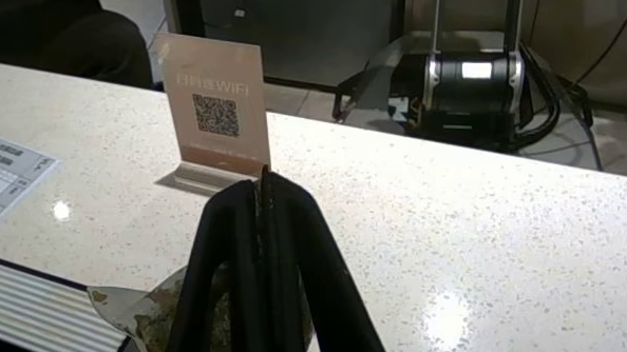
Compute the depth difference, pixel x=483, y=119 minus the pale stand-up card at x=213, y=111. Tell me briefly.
It's 90.0 centimeters farther away.

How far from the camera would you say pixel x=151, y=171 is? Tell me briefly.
I'd estimate 70.0 centimeters.

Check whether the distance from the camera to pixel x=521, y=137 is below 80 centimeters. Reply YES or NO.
NO

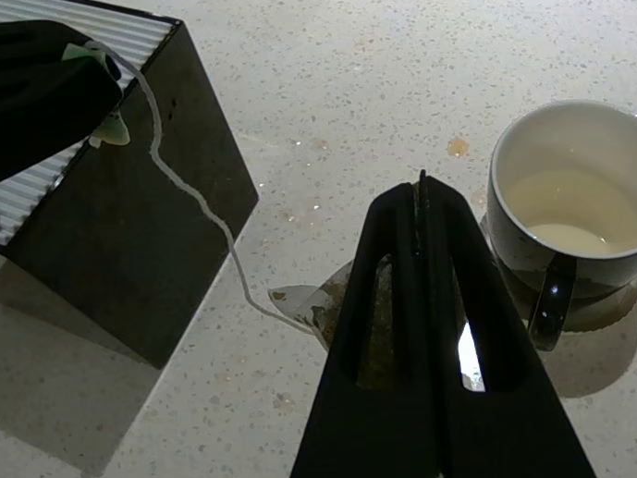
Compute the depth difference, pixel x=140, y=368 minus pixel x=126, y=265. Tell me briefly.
It's 5.5 centimeters farther away.

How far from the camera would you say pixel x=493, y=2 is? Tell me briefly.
I'd estimate 47.2 centimeters.

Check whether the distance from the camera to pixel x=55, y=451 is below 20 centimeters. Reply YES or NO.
NO

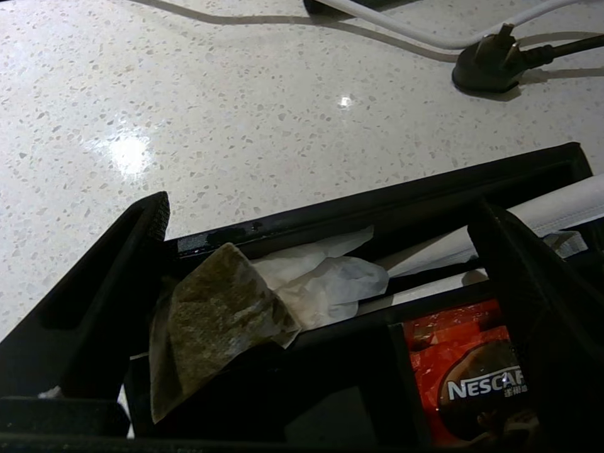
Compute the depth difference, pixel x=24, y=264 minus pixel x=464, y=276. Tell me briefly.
It's 5.8 centimeters farther away.

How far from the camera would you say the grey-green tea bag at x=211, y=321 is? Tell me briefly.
I'd estimate 10.1 centimeters.

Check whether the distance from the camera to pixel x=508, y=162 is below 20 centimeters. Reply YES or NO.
YES

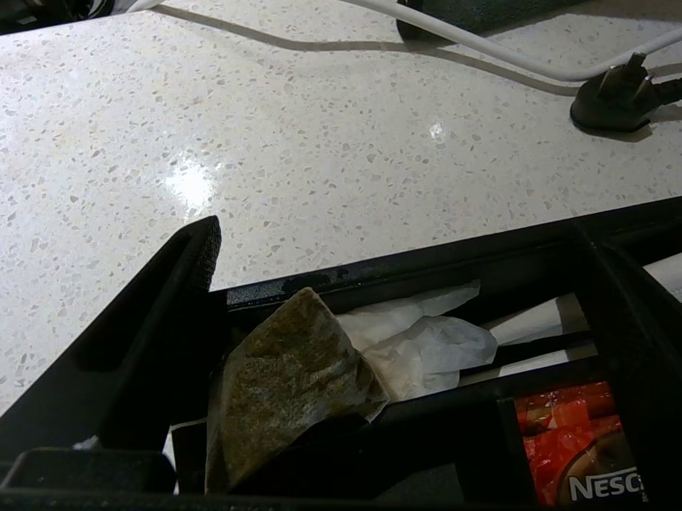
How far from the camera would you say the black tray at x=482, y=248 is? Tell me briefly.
I'd estimate 11.8 centimeters.

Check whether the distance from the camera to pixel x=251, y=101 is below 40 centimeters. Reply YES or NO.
YES

